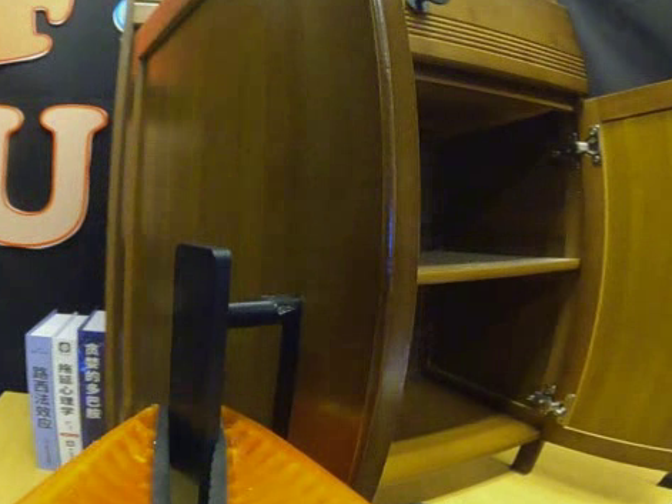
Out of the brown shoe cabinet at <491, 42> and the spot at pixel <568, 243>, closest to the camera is the brown shoe cabinet at <491, 42>.
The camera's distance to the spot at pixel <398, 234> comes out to 13.6 cm.
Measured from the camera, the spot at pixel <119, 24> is 59.0 cm away.
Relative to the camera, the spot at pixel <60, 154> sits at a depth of 59.2 cm.
